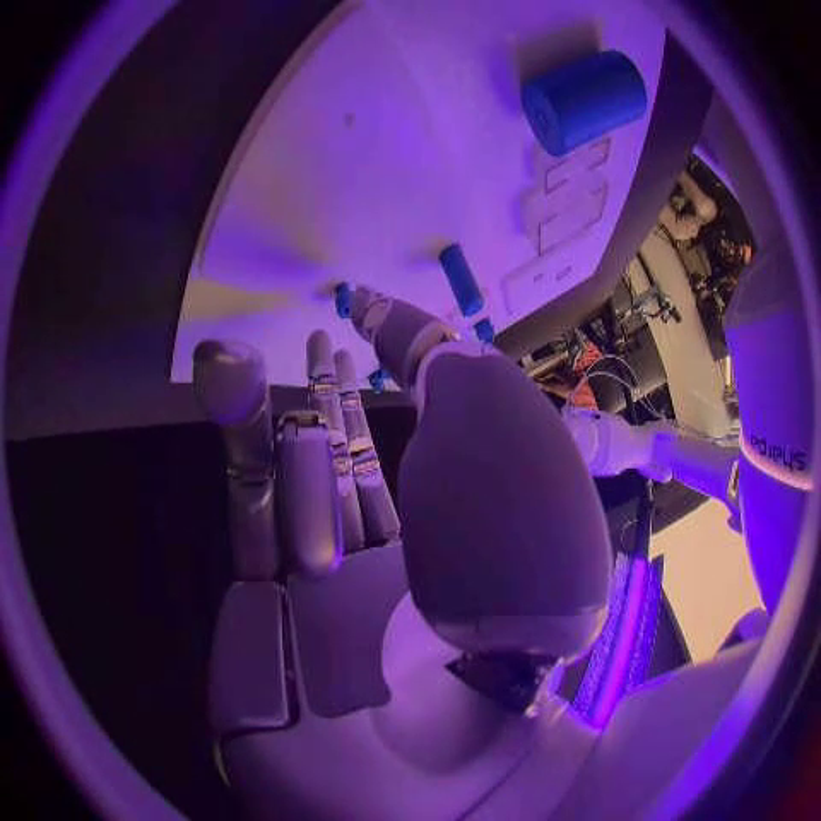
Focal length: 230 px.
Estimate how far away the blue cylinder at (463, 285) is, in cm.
13.7
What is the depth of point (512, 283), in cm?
21.6
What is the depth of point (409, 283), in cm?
16.4
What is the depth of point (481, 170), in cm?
9.7
